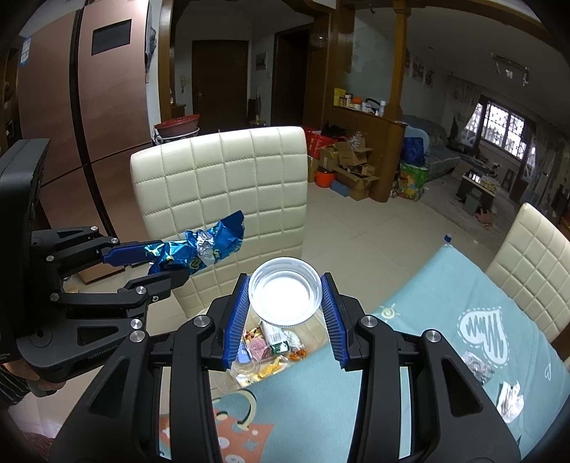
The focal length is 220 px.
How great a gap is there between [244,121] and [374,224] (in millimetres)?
3207

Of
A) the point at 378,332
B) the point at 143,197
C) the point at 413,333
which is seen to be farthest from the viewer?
the point at 143,197

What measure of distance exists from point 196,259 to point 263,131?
36.8 centimetres

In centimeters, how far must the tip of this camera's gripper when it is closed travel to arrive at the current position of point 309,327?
47.6

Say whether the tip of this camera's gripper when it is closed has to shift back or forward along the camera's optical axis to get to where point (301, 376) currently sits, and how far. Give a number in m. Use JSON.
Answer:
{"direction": "forward", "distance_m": 0.108}

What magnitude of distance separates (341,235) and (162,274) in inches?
65.08

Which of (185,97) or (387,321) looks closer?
(387,321)

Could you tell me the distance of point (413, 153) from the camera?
2159mm

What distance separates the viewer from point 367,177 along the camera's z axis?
2.035 metres

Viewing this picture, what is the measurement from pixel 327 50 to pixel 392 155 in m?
1.367

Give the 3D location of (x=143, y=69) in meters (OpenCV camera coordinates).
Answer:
(-0.735, -0.825, 0.727)

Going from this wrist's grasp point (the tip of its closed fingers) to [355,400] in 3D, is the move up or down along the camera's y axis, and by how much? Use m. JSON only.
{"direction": "down", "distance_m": 0.181}

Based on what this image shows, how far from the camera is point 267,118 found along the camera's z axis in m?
3.349

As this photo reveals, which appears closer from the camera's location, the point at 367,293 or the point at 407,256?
the point at 367,293

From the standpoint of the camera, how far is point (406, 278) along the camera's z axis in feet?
4.402

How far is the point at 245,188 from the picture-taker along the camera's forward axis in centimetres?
46.9

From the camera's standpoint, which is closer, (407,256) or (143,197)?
(143,197)

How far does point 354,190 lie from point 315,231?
0.744 metres

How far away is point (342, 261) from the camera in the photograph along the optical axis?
1470 mm

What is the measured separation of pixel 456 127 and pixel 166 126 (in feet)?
19.328

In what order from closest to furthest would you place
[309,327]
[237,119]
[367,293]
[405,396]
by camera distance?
[405,396], [309,327], [367,293], [237,119]

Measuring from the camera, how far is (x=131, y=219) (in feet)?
3.651

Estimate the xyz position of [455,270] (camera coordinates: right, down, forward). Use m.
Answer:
(0.390, 0.095, 0.385)

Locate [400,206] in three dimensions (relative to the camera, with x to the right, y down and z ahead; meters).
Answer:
(1.245, -0.235, 2.126)

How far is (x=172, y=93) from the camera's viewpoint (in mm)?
2363

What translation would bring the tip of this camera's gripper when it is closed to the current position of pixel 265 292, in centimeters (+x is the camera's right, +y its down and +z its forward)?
(-1.2, -0.1, -1.0)

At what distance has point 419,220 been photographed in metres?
1.949
